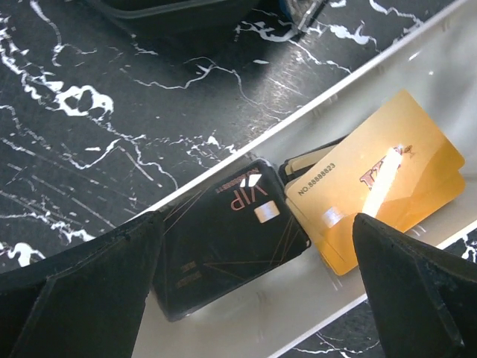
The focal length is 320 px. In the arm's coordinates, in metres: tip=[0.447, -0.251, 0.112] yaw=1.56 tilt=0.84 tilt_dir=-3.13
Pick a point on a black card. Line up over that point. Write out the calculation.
Black card: at (230, 239)
Going straight down, the gripper lands at: (257, 214)
Error right in the picture ≈ -0.015 m
Error up in the picture ≈ -0.013 m
Picture right, in the arm's axes = (cos(yaw), sin(yaw)) = (cos(1.56), sin(1.56)) = (0.011, 1.000)
Picture up, in the arm's axes = (-sin(yaw), cos(yaw)) = (-1.000, 0.011)
Move = error right × picture right + error up × picture up = -0.015 × (0.011, 1.000) + (-0.013) × (-1.000, 0.011) = (0.013, -0.015) m
Goal = tip + move = (0.447, -0.251) + (0.013, -0.015) = (0.460, -0.266) m
Distance to move = √(0.013² + (-0.015)²) = 0.01985 m
Lined up to begin with (within 0.02 m)? 0.01985 < 0.02, so yes
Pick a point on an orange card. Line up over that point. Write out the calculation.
Orange card: at (376, 186)
Going straight down, the gripper lands at: (257, 214)
Error right in the picture ≈ 0.064 m
Error up in the picture ≈ 0.015 m
Picture right, in the arm's axes = (cos(yaw), sin(yaw)) = (cos(1.56), sin(1.56)) = (0.011, 1.000)
Picture up, in the arm's axes = (-sin(yaw), cos(yaw)) = (-1.000, 0.011)
Move = error right × picture right + error up × picture up = 0.064 × (0.011, 1.000) + 0.015 × (-1.000, 0.011) = (-0.014, 0.064) m
Goal = tip + move = (0.447, -0.251) + (-0.014, 0.064) = (0.433, -0.187) m
Distance to move = √((-0.014)² + 0.064²) = 0.066 m
Lined up to begin with (within 0.02 m)? 0.066 ≥ 0.02, so no
